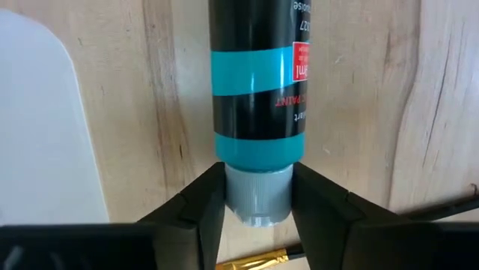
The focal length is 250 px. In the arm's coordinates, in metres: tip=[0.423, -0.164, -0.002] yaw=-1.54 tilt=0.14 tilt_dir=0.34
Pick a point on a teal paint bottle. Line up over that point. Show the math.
Teal paint bottle: at (257, 82)
Spot straight below the gripper: (261, 176)
Offset right in the picture ≈ -0.003 m
Offset up in the picture ≈ 0.041 m
Picture right, in the arm's axes = (cos(yaw), sin(yaw)) = (cos(-1.54), sin(-1.54)) = (0.031, -1.000)
Picture up, in the arm's axes = (-sin(yaw), cos(yaw)) = (1.000, 0.031)
Move = offset right · picture right + offset up · picture up = -0.003 · (0.031, -1.000) + 0.041 · (1.000, 0.031) = (0.041, 0.004) m
Goal = tip + move = (0.423, -0.164) + (0.041, 0.004) = (0.464, -0.160) m
Distance to move = √(0.041² + 0.004²) = 0.041 m
Lined up to begin with (within 0.02 m)? 0.041 ≥ 0.02, so no
